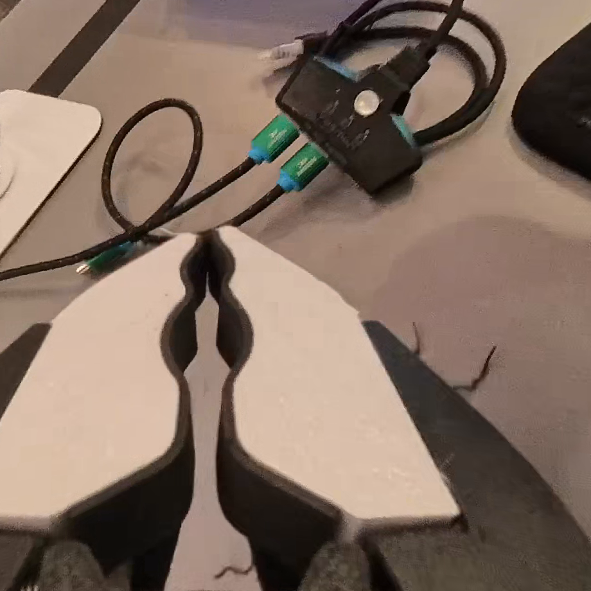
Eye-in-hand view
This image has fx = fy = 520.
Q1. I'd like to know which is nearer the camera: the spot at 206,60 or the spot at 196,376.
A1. the spot at 196,376

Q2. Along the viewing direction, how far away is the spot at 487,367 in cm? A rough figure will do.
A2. 28 centimetres

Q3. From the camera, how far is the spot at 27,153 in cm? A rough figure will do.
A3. 42 centimetres

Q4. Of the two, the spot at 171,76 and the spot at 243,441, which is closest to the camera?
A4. the spot at 243,441

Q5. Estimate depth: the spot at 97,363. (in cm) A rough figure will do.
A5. 8 centimetres

